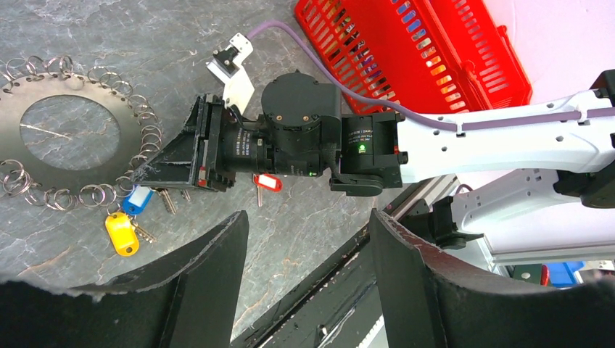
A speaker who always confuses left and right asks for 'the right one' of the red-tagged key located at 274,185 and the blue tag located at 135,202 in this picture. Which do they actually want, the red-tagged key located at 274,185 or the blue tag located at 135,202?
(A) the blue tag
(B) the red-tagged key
A
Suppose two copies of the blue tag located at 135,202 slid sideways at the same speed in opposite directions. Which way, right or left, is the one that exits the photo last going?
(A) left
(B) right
B
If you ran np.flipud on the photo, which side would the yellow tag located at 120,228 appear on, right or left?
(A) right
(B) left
B
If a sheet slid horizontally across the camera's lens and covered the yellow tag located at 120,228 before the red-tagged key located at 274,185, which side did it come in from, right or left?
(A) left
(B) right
A
